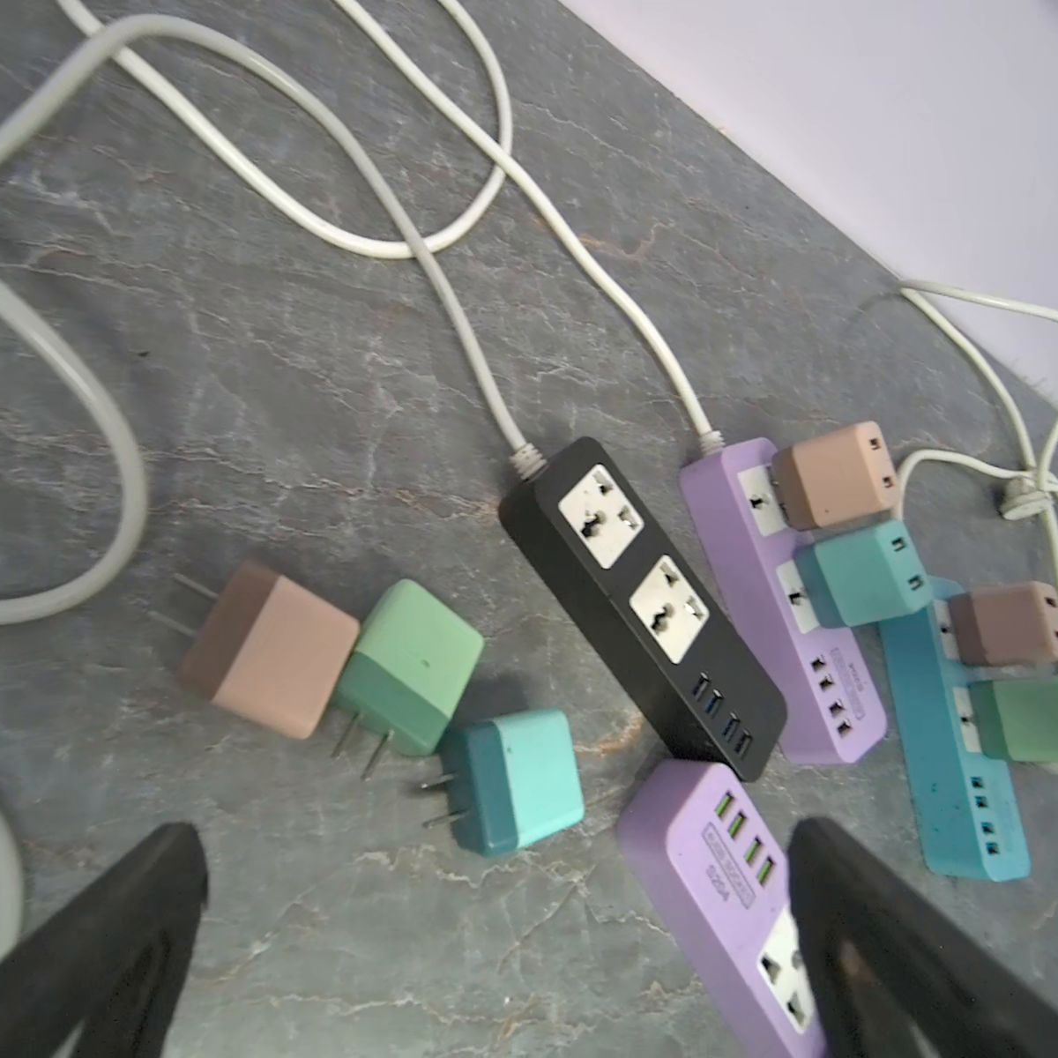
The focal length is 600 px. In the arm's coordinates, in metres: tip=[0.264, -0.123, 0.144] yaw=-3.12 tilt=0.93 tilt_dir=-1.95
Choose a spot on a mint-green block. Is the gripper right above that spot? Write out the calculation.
Mint-green block: pixel (405, 677)
Going straight down, the gripper lands at: (294, 809)
Gap right in the picture ≈ 0.028 m
Gap up in the picture ≈ 0.040 m
Picture right, in the arm's axes = (cos(yaw), sin(yaw)) = (cos(-3.12), sin(-3.12)) = (-1.000, -0.022)
Picture up, in the arm's axes = (-sin(yaw), cos(yaw)) = (0.022, -1.000)
Move = gap right * picture right + gap up * picture up = 0.028 * (-1.000, -0.022) + 0.040 * (0.022, -1.000) = (-0.027, -0.041) m
Target = tip + move = (0.264, -0.123) + (-0.027, -0.041) = (0.237, -0.164) m
Distance to move = sqrt((-0.027)^2 + (-0.041)^2) = 0.049 m
Lined up (within 0.02 m)? 0.049 >= 0.02, so no
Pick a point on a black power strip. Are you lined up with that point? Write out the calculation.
Black power strip: pixel (587, 534)
Going straight down, the gripper lands at: (294, 809)
Gap right in the picture ≈ 0.108 m
Gap up in the picture ≈ 0.101 m
Picture right, in the arm's axes = (cos(yaw), sin(yaw)) = (cos(-3.12), sin(-3.12)) = (-1.000, -0.022)
Picture up, in the arm's axes = (-sin(yaw), cos(yaw)) = (0.022, -1.000)
Move = gap right * picture right + gap up * picture up = 0.108 * (-1.000, -0.022) + 0.101 * (0.022, -1.000) = (-0.106, -0.103) m
Target = tip + move = (0.264, -0.123) + (-0.106, -0.103) = (0.158, -0.226) m
Distance to move = sqrt((-0.106)^2 + (-0.103)^2) = 0.148 m
Lined up (within 0.02 m)? 0.148 >= 0.02, so no
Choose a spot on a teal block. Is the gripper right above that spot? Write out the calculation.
Teal block: pixel (863, 575)
Going straight down, the gripper lands at: (294, 809)
Gap right in the picture ≈ 0.242 m
Gap up in the picture ≈ 0.092 m
Picture right, in the arm's axes = (cos(yaw), sin(yaw)) = (cos(-3.12), sin(-3.12)) = (-1.000, -0.022)
Picture up, in the arm's axes = (-sin(yaw), cos(yaw)) = (0.022, -1.000)
Move = gap right * picture right + gap up * picture up = 0.242 * (-1.000, -0.022) + 0.092 * (0.022, -1.000) = (-0.240, -0.097) m
Target = tip + move = (0.264, -0.123) + (-0.240, -0.097) = (0.024, -0.220) m
Distance to move = sqrt((-0.240)^2 + (-0.097)^2) = 0.259 m
Lined up (within 0.02 m)? 0.259 >= 0.02, so no
